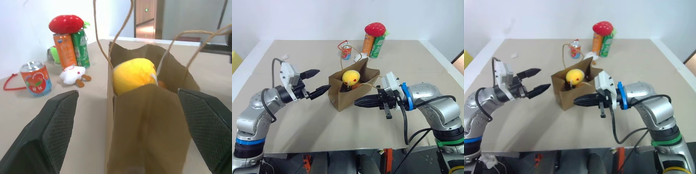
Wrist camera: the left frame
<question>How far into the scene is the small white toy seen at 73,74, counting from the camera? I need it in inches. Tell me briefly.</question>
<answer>Around 17.1 inches.</answer>
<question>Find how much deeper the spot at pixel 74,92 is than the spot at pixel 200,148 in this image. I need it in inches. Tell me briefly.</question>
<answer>0.8 inches farther.</answer>
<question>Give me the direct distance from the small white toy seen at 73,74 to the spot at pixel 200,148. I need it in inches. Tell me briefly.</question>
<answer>roughly 16.0 inches</answer>
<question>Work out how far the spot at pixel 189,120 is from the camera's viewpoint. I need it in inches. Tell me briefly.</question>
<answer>Roughly 3.4 inches.</answer>
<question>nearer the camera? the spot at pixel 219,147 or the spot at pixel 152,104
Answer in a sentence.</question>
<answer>That would be the spot at pixel 219,147.</answer>
